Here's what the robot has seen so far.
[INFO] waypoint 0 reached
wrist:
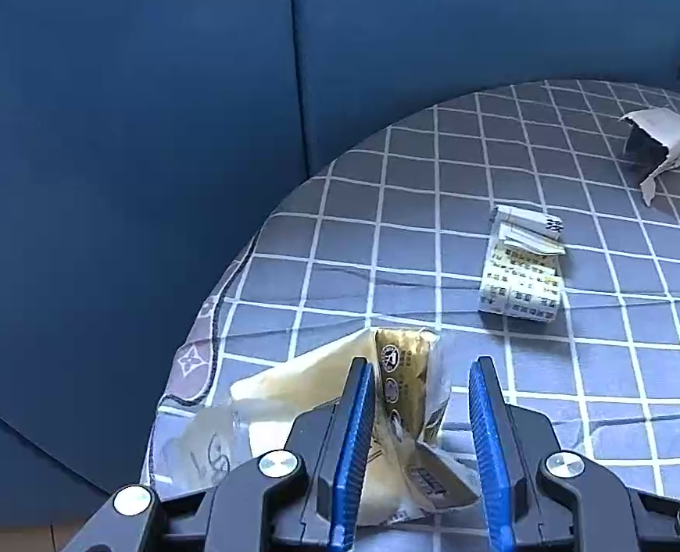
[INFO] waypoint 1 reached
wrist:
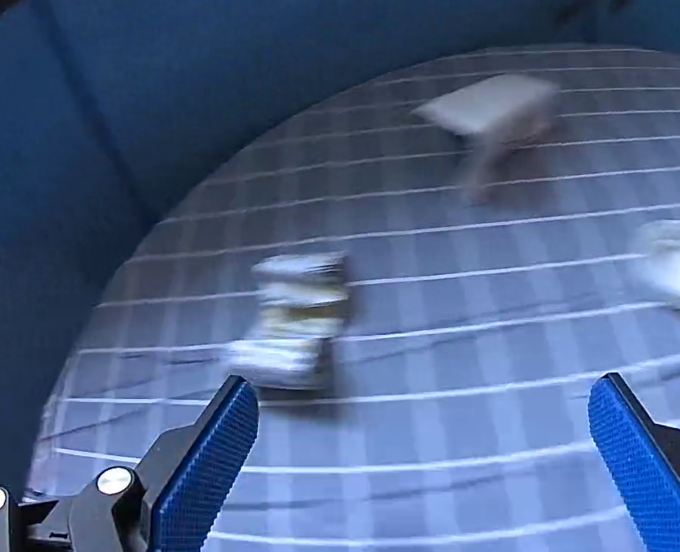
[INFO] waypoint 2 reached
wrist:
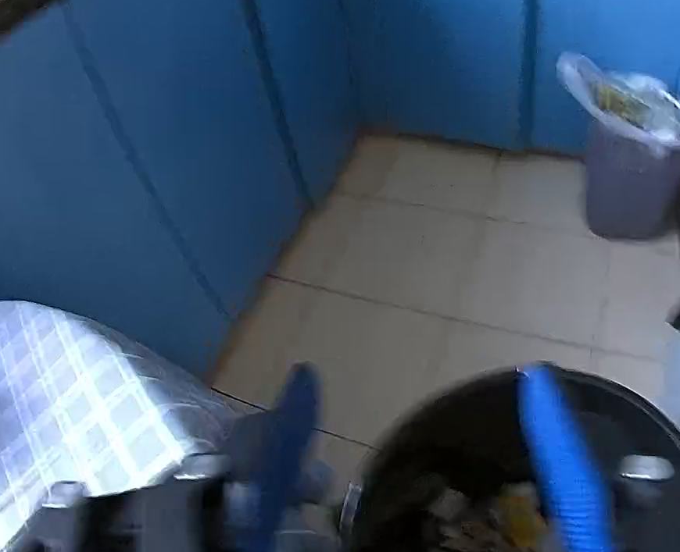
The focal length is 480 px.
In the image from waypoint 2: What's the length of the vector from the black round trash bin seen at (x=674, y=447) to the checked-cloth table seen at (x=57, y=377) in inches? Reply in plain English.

Approximately 15 inches.

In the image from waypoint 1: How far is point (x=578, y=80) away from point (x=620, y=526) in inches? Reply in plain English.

Looks like 10 inches.

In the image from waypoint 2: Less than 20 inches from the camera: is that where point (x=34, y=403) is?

Yes.

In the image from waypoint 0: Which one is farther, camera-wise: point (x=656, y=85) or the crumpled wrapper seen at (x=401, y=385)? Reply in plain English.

It would be point (x=656, y=85).

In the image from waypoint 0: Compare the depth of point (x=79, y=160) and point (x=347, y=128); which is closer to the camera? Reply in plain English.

That would be point (x=79, y=160).

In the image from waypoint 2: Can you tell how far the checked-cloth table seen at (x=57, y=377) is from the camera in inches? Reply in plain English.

Somewhere near 10 inches.

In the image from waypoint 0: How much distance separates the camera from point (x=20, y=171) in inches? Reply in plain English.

About 9 inches.

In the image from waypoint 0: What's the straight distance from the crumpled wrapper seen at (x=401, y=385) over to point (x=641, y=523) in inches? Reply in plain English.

I'd say 3 inches.

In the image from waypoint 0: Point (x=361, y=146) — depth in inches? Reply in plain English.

Depth: 10 inches.

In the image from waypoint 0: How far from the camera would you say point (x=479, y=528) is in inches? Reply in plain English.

5 inches, roughly.

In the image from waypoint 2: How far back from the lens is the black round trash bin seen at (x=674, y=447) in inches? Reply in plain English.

Close to 9 inches.

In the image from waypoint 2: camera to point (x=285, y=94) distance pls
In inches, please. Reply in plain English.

Point (x=285, y=94) sits about 37 inches away.

